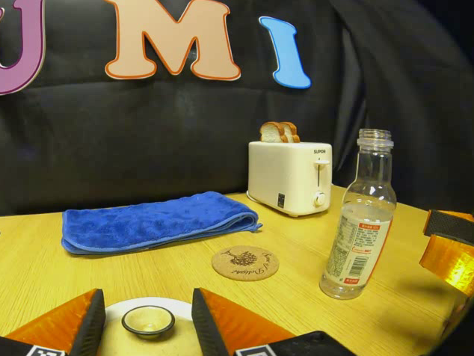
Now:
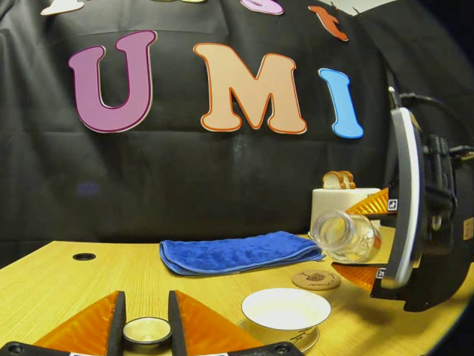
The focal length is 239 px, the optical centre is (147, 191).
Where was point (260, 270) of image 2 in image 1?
[176, 245]
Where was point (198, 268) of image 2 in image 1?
[92, 246]
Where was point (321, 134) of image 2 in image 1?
[259, 81]
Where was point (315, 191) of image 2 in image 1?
[251, 143]
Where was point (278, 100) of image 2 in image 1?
[204, 44]
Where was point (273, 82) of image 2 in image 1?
[199, 26]
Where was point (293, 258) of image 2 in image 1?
[218, 229]
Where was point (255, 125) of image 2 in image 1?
[174, 70]
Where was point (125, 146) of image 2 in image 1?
[23, 106]
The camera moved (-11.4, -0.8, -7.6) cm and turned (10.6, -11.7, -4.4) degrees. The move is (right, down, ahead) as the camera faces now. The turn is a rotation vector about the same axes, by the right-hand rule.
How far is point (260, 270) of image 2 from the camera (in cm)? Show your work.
In image 1: (176, 245)
Lens distortion: too large to triangulate
Estimated depth ≈ 40.9 cm
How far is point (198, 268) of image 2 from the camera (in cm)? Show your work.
In image 1: (92, 246)
Lens distortion: too large to triangulate
Estimated depth ≈ 41.3 cm
